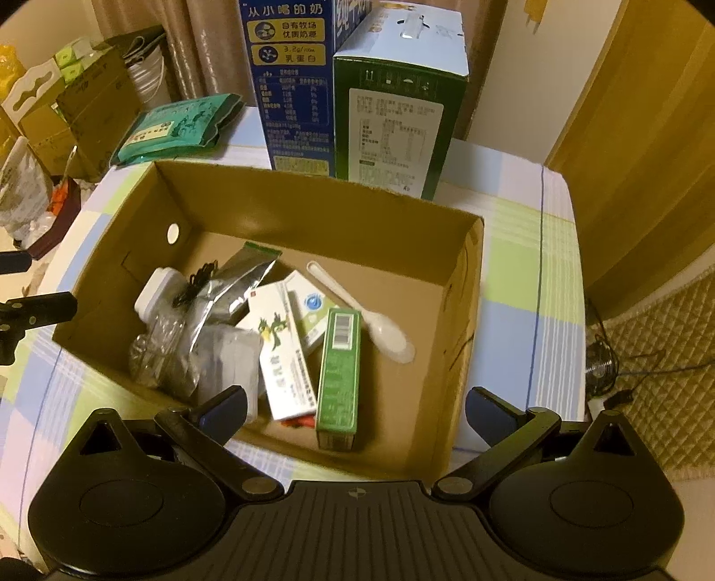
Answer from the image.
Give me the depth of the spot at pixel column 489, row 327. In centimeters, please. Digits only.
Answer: 35.1
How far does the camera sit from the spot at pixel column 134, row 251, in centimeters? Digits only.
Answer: 29.2
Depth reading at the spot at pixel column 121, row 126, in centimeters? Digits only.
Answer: 89.2
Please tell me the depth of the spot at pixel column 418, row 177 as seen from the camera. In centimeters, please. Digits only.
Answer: 36.1
